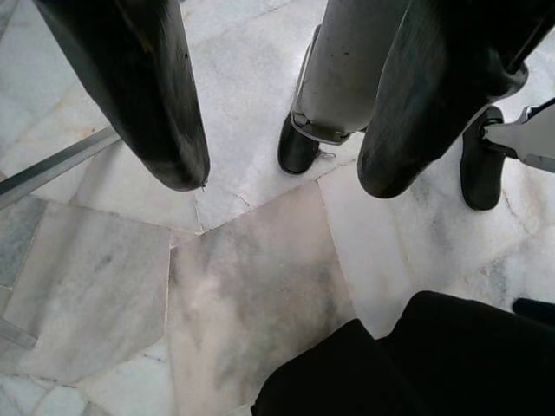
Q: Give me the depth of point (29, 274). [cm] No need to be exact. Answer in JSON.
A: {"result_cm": 60}
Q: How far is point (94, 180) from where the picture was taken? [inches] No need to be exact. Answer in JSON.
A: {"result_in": 24}
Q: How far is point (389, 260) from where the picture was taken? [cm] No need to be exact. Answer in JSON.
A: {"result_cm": 62}
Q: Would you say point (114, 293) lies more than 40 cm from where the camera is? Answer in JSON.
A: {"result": true}
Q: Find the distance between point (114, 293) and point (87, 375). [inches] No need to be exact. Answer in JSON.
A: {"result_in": 6}
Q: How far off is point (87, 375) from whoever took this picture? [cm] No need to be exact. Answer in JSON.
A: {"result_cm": 60}
